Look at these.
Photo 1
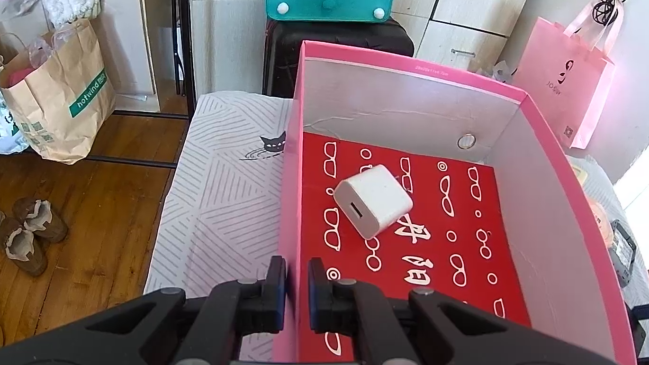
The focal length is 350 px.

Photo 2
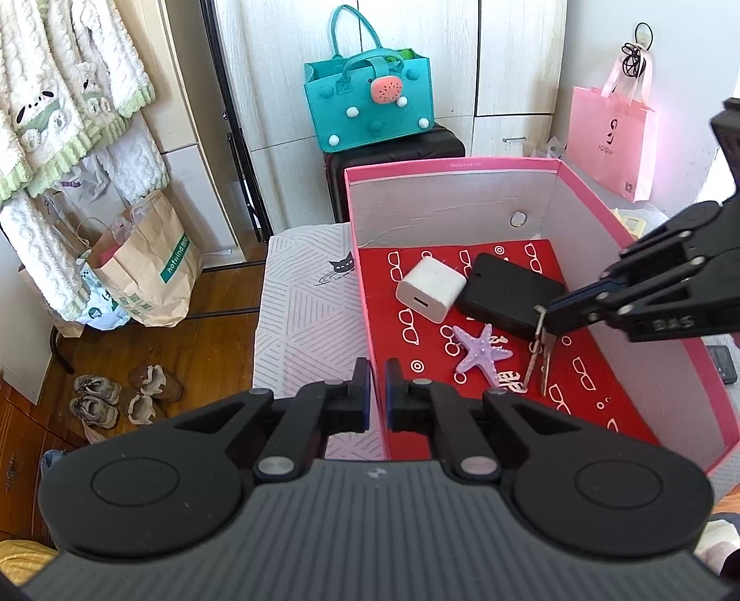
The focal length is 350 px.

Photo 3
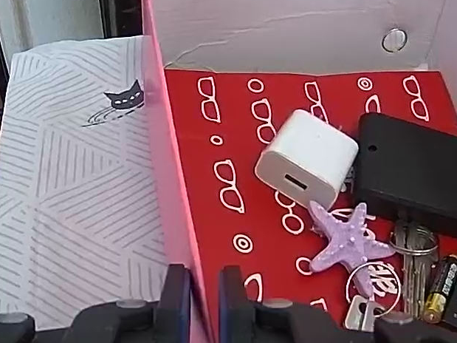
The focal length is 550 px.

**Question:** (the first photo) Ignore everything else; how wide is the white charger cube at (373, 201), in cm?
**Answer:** The white charger cube at (373, 201) is roughly 4 cm across.

